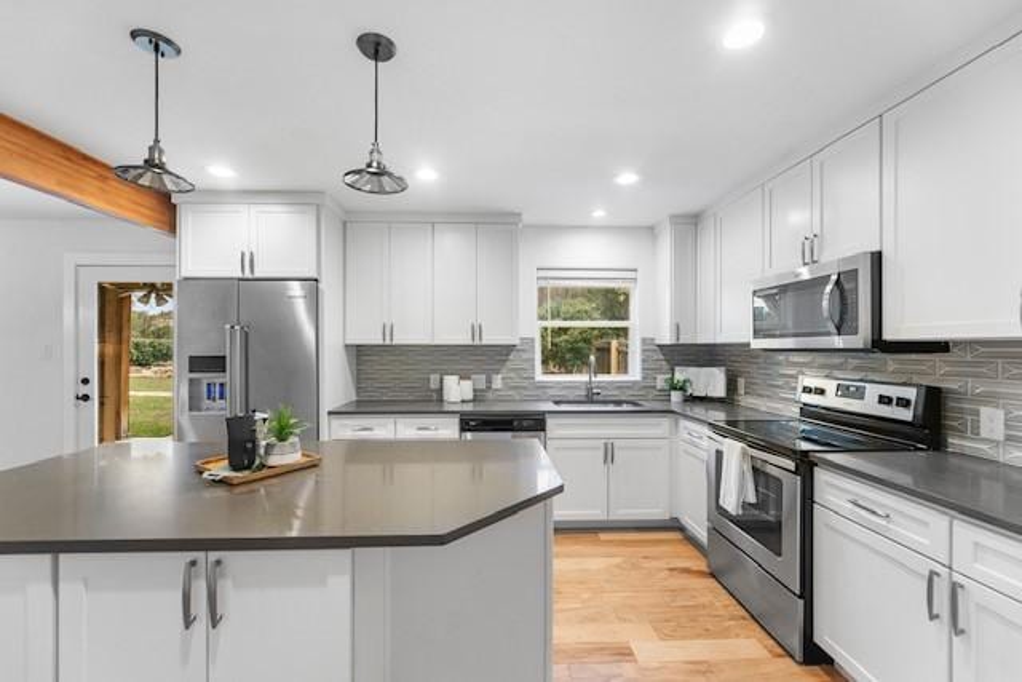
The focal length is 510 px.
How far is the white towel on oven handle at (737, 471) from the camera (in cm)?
257.8
